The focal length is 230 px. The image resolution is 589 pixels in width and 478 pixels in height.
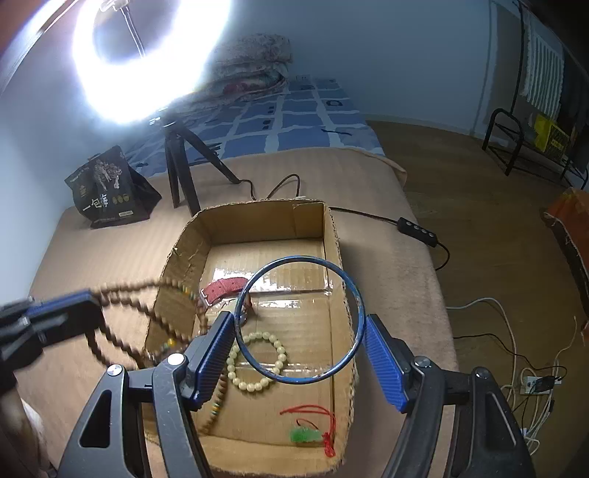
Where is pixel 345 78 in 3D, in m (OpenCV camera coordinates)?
(0.314, -1.145, 1.105)

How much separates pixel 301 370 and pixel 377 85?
163.5 cm

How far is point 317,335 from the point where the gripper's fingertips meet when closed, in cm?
10.1

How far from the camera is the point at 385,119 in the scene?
131.6cm

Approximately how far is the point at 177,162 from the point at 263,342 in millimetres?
264

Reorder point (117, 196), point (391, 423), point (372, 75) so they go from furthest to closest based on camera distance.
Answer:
point (372, 75), point (117, 196), point (391, 423)

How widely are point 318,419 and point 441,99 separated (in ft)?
6.16

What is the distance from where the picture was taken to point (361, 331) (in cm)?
10.9

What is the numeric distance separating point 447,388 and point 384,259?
0.23 metres

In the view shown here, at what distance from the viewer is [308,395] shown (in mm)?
180

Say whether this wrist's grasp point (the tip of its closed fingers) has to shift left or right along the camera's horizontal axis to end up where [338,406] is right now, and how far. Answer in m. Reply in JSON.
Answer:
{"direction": "right", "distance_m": 0.035}

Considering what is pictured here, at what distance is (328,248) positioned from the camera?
0.820 ft

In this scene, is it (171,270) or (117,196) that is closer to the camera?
(171,270)

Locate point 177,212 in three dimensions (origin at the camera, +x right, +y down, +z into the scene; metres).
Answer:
(-0.221, -0.080, 0.373)

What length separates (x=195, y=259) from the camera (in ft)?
0.87

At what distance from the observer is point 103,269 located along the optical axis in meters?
0.31

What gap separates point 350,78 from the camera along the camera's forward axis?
3.624ft

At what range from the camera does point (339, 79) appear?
111.9 cm

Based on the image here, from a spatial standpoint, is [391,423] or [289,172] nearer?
[391,423]

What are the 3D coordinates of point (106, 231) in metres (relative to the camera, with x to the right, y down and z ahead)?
(-0.428, -0.053, 0.376)

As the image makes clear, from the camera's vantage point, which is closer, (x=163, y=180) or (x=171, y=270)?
(x=171, y=270)

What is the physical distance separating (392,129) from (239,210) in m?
1.44

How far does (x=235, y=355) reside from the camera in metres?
0.21

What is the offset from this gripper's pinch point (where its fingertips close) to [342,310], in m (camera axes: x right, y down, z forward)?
(0.037, 0.009, 0.053)

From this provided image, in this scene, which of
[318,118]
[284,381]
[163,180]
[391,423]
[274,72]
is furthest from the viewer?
[274,72]

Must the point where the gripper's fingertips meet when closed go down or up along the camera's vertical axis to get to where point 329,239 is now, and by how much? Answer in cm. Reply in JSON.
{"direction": "up", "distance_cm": 5.4}

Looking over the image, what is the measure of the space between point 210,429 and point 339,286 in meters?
0.19
